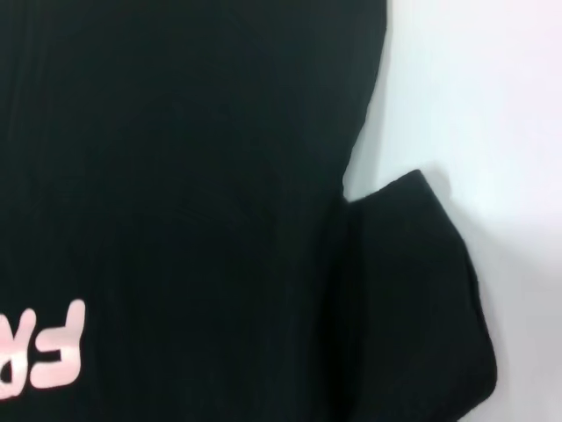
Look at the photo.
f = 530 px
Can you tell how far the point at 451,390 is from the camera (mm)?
223
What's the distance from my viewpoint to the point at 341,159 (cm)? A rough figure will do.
28
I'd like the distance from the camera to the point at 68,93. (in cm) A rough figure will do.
37
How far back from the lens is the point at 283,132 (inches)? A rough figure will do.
12
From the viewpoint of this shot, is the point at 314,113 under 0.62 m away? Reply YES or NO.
YES
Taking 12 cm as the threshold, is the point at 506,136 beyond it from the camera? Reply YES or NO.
YES
